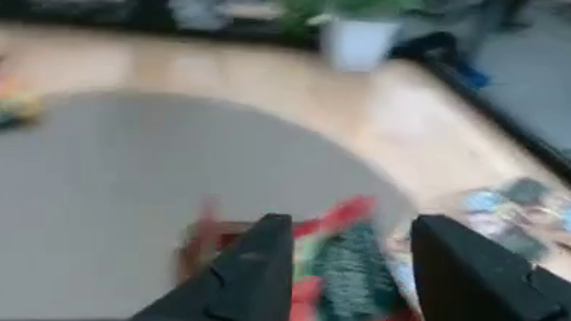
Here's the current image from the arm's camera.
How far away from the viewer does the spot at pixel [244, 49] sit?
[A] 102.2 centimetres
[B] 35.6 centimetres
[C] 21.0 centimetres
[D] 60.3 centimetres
D

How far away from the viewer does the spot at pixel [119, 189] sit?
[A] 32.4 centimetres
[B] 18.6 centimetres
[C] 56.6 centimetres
A

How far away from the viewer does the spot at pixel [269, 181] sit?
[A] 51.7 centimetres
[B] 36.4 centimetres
B

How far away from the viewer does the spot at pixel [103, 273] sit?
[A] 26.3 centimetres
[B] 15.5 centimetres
A

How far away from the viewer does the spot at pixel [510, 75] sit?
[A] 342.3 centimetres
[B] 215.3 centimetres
A

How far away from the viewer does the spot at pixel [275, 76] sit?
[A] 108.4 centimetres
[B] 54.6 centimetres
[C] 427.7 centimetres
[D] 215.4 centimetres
B

